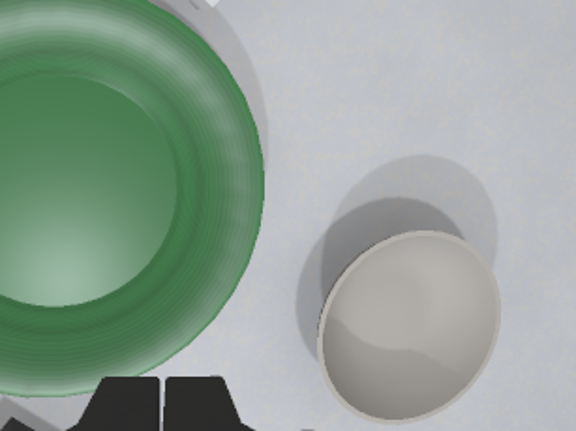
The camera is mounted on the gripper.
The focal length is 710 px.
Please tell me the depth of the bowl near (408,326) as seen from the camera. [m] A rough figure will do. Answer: 0.42 m from the camera.
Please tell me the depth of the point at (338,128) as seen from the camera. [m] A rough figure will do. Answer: 0.38 m from the camera.
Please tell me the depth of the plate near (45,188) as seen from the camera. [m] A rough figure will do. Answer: 0.32 m from the camera.
